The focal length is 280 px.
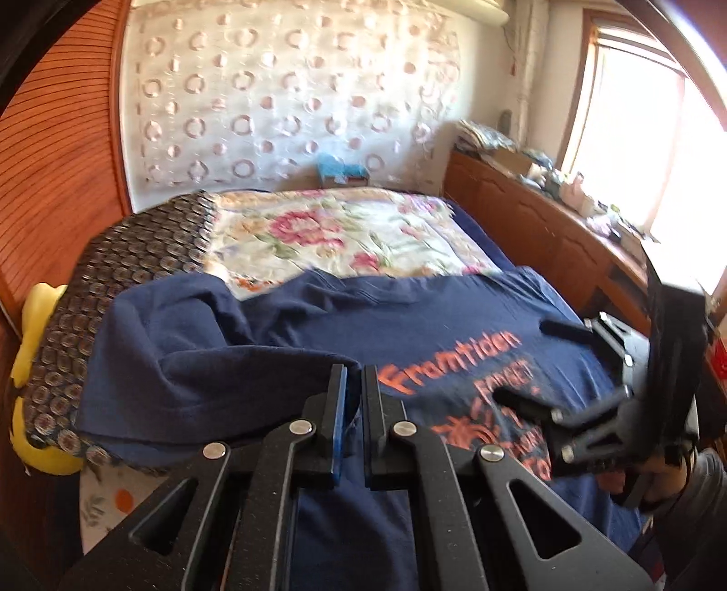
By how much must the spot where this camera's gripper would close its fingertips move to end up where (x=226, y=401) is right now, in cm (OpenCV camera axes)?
(-7.0, 1.6, 0.2)

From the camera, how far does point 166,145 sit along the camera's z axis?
130.8 centimetres

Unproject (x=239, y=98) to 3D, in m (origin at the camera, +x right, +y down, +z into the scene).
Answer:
(-0.729, -1.282, 1.275)

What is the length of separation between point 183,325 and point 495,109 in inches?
99.37

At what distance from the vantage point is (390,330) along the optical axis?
0.963 feet

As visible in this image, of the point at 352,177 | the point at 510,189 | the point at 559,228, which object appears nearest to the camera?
the point at 559,228

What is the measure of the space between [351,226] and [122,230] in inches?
33.73

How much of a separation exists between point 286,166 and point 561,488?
2.01 meters

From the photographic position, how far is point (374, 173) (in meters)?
1.85

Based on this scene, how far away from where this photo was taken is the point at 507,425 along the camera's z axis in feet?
0.73

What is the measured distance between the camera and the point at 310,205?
43.98 inches

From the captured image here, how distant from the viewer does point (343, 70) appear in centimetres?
131.8

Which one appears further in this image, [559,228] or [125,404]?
[559,228]

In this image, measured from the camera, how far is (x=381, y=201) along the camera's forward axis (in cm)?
122.4

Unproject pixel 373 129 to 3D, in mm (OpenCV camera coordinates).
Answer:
(112, -1205, 1645)

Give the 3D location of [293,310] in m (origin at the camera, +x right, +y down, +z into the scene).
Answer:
(-0.061, 0.004, 0.265)

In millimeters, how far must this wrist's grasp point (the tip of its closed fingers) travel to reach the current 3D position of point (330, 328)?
149

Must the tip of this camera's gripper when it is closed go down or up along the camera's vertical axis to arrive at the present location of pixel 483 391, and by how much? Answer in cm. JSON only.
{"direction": "down", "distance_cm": 5.0}

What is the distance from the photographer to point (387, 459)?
0.210 feet

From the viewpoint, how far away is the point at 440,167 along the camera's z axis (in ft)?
6.30

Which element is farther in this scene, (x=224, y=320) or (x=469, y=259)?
(x=469, y=259)

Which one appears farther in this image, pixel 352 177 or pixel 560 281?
pixel 352 177

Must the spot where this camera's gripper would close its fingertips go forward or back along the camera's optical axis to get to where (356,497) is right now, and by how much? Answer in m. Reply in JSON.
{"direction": "forward", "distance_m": 0.032}

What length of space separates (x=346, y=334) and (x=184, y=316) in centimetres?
15.8

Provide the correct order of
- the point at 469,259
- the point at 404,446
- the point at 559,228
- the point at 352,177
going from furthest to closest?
the point at 352,177
the point at 559,228
the point at 469,259
the point at 404,446

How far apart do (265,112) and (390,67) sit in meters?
0.87

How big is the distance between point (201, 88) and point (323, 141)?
0.92 meters
